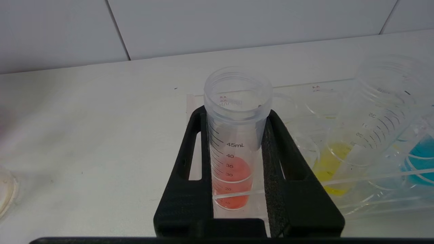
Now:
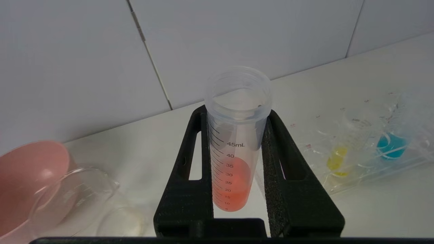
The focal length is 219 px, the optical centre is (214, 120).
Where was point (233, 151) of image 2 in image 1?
moved
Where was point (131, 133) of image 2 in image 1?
[67, 79]
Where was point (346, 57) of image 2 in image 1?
[379, 34]
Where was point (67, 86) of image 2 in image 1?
out of view
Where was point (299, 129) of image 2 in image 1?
[289, 113]
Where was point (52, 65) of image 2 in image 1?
out of view
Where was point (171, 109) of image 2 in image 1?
[128, 59]
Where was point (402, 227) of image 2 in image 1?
out of view
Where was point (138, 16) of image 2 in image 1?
out of view
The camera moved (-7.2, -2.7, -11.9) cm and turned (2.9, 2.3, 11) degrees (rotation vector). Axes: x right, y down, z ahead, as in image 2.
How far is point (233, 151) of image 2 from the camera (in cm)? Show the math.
Same point in image 1: it moved, so can't triangulate
Depth by eye ≈ 11.3 cm
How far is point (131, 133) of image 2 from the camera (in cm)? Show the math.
Same point in image 1: (67, 79)
Lens distortion: small
Corrected for the turn = (67, 79) rotated by (-2.9, -2.3, -11) degrees = (50, 120)
Shift in x = 50 − 131 = -81 px
Pixels from centre = 50 − 214 = -164 px
Depth = (focal length × move right − pixels from centre × move ahead) ÷ shift = (219 × (-7.2) − (-164) × (-11.9)) ÷ (-81) = (-1576.8 − 1951.6) ÷ (-81) = -3528.4 ÷ (-81) = 43.6 cm
